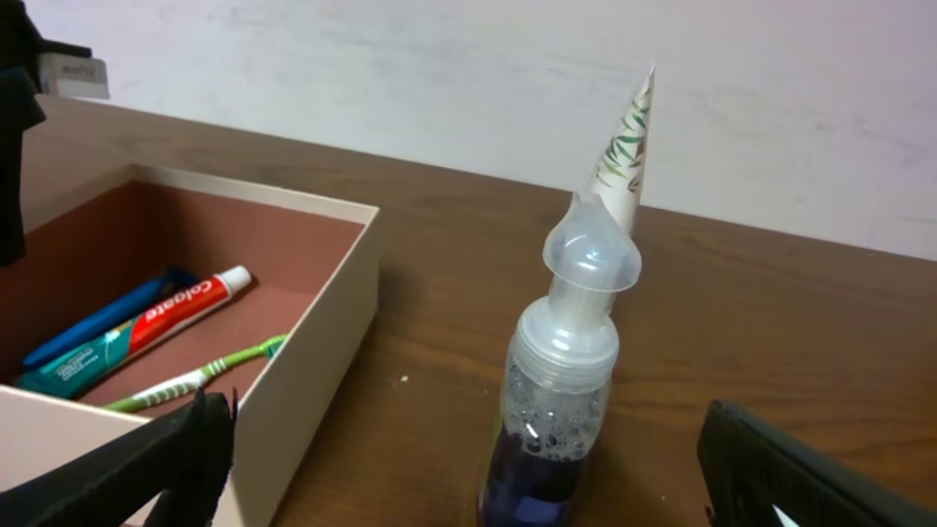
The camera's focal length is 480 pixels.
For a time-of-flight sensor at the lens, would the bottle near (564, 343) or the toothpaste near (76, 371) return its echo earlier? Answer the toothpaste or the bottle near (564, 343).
The bottle
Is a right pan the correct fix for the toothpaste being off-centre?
No
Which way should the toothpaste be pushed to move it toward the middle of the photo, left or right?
Right
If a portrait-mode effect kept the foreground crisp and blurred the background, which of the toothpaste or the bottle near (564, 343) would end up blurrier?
The toothpaste
